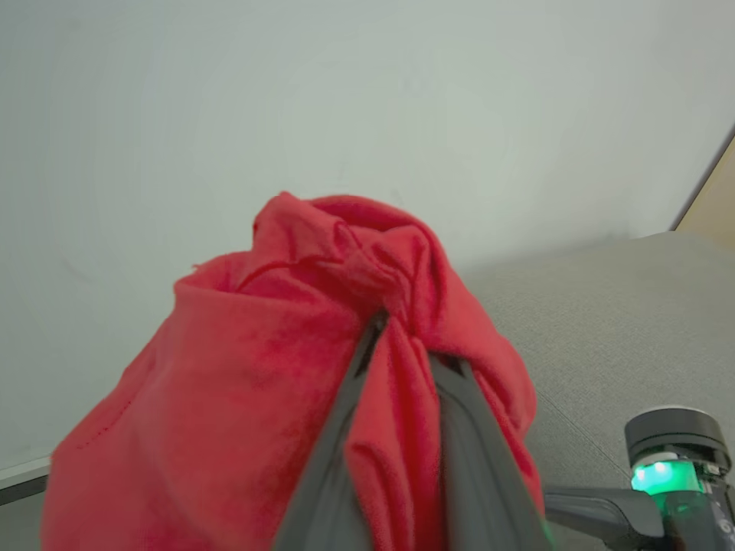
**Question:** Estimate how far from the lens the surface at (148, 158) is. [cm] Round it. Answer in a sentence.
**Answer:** The surface at (148, 158) is at a depth of 42 cm.

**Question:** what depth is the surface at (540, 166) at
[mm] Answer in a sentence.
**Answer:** The distance from the camera to the surface at (540, 166) is 767 mm.

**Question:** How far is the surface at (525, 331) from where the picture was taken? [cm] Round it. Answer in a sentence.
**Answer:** In camera coordinates, the surface at (525, 331) has a depth of 52 cm.

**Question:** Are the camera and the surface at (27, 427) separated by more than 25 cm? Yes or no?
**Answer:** yes

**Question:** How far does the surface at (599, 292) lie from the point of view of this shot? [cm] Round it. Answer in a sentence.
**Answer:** The depth of the surface at (599, 292) is 61 cm.

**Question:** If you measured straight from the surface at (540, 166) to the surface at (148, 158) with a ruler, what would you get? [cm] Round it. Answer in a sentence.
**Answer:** The distance of the surface at (540, 166) from the surface at (148, 158) is about 70 cm.

